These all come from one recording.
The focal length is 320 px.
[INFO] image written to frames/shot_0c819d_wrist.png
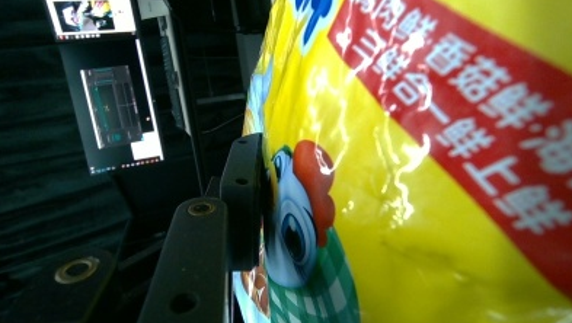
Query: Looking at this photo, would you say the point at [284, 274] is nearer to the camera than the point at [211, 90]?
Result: yep
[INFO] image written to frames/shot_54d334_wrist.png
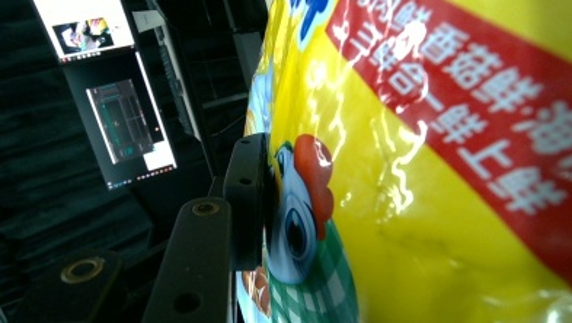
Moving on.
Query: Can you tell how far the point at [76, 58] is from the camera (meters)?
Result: approximately 1.51 m
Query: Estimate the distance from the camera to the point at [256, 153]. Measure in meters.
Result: approximately 0.11 m
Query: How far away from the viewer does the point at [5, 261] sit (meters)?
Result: approximately 1.92 m
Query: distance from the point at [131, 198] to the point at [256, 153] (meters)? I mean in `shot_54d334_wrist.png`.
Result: approximately 2.23 m
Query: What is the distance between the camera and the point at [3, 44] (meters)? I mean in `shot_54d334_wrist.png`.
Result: approximately 1.76 m
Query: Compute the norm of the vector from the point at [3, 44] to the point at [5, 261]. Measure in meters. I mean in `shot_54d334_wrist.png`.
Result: approximately 1.30 m
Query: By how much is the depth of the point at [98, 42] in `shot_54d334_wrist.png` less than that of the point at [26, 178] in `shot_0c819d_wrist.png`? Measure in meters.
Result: 0.37 m
